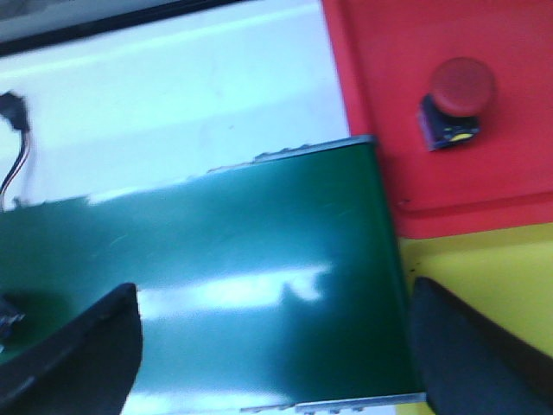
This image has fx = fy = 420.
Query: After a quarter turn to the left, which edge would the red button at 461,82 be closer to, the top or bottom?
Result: top
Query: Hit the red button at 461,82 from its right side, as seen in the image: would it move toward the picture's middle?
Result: yes
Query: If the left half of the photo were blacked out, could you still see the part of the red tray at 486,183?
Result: yes
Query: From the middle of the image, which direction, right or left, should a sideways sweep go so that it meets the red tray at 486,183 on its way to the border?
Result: right
